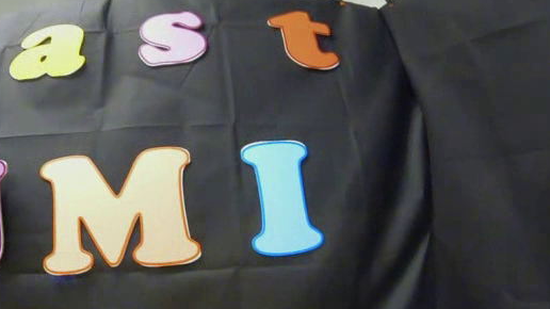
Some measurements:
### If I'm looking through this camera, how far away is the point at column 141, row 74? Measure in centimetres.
88.5 centimetres

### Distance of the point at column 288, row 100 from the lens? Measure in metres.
0.965 metres

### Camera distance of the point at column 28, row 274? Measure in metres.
0.564 metres

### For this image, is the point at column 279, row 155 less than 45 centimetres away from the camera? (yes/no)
No

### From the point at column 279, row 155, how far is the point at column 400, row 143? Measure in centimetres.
40.1 centimetres

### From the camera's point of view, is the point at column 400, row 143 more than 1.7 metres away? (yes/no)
No

